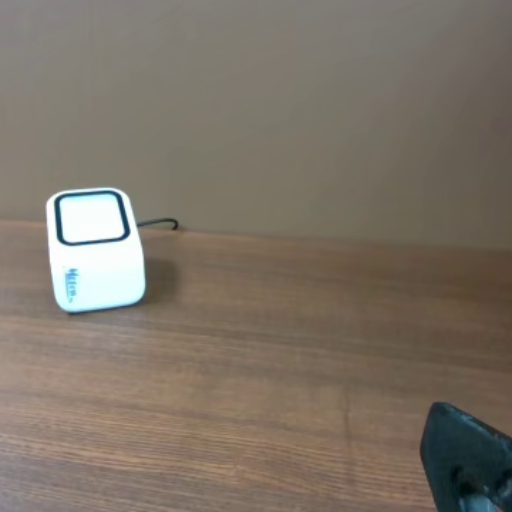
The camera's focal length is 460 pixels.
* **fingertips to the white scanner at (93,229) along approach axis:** 14.4 in
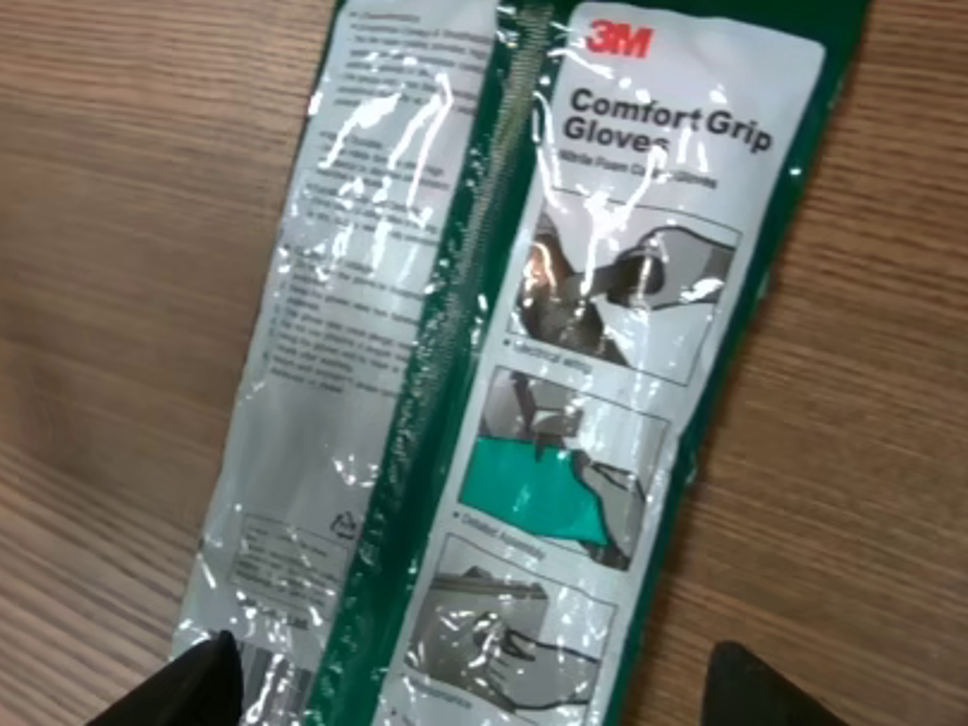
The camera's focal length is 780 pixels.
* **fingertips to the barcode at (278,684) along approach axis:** 3.8 in
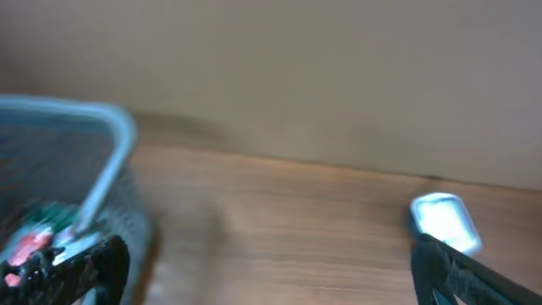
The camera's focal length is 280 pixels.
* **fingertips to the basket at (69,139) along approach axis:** 11.1 in
